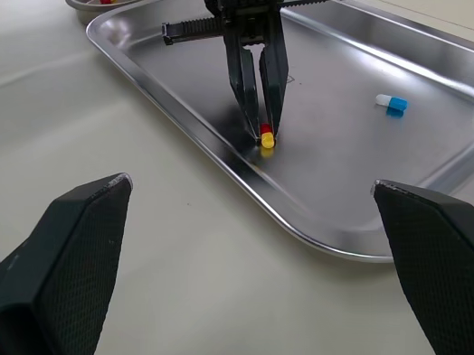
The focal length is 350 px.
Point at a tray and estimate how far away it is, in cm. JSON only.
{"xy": [354, 51], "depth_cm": 28.8}
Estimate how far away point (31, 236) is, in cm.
6.6
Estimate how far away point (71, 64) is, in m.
0.297
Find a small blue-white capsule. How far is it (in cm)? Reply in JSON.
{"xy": [393, 103], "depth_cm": 22.8}
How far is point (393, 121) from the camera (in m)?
0.224
